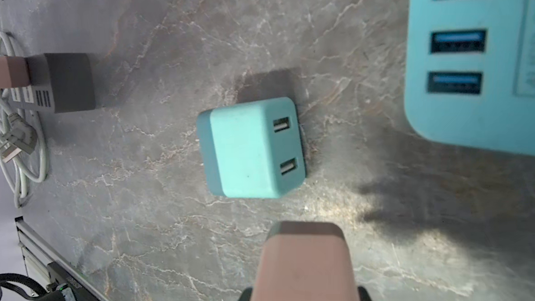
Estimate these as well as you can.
In a depth map where nearer surfaces are rendered brighter, which of the teal plug located at (x=253, y=147) or the pink plug located at (x=304, y=283) would appear darker? the teal plug
Of the statements the pink plug located at (x=304, y=283) is nearer or the teal plug located at (x=253, y=147) is nearer, regarding closeness to the lens, which one is an error? the teal plug is nearer
